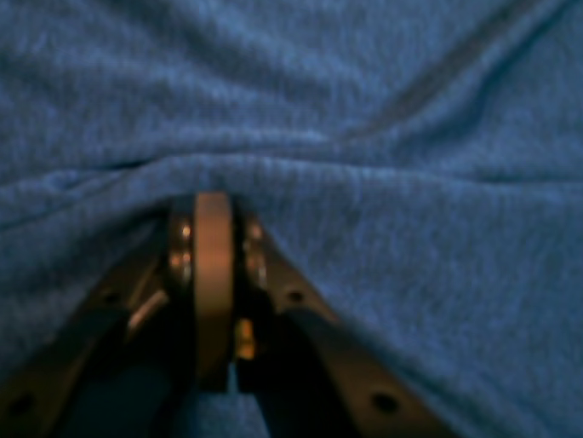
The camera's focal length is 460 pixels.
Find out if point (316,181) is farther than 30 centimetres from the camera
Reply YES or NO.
NO

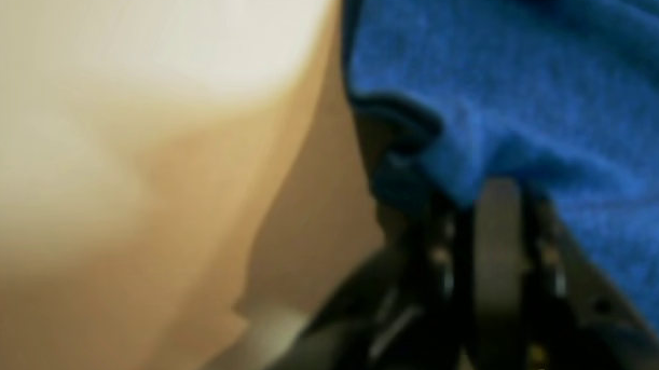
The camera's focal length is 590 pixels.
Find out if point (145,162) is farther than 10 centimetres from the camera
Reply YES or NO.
YES

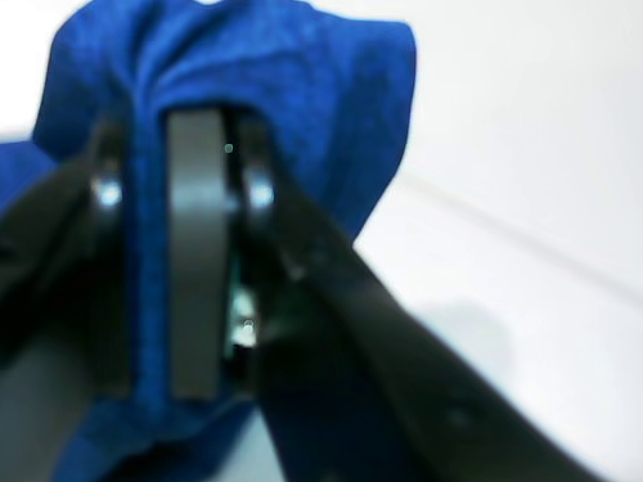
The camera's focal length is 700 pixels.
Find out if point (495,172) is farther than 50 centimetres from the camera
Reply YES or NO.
NO

